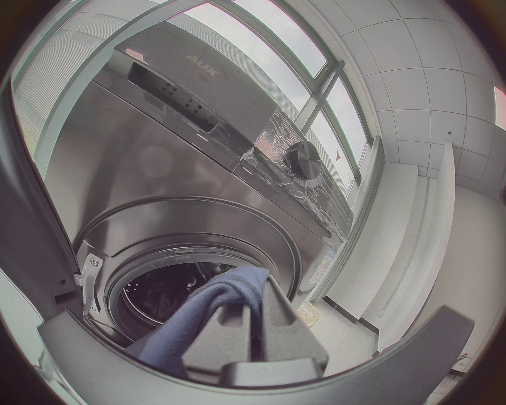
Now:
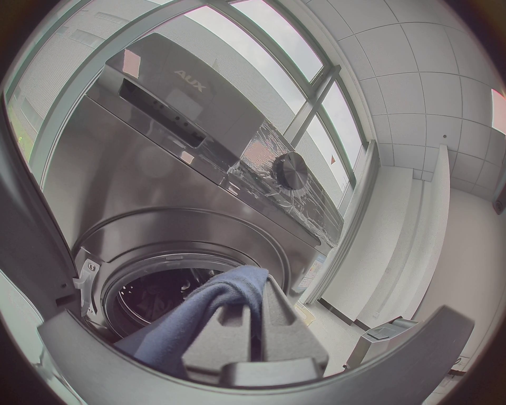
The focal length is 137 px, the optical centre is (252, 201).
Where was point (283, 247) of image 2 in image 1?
[295, 241]
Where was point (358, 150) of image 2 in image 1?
[363, 146]
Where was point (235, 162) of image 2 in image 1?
[249, 148]
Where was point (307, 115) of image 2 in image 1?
[312, 112]
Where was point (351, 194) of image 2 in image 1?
[356, 191]
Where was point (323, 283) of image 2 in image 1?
[328, 280]
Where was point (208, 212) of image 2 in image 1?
[220, 202]
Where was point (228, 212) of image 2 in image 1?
[241, 201]
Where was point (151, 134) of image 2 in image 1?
[165, 116]
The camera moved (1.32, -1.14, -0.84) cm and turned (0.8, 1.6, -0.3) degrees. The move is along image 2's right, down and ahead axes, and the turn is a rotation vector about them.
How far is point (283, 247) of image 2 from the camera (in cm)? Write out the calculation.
Match in image 1: (295, 241)
Lens distortion: small
Corrected for the turn = (295, 241) rotated by (-0.8, -1.6, 0.3) degrees = (291, 243)
Disparity in x = 291 - 283 = 8 px, too small to triangulate
Depth: about 24.7 cm
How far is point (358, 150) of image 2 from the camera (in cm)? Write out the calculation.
Match in image 1: (363, 146)
Lens distortion: too large to triangulate
Depth: about 196.2 cm
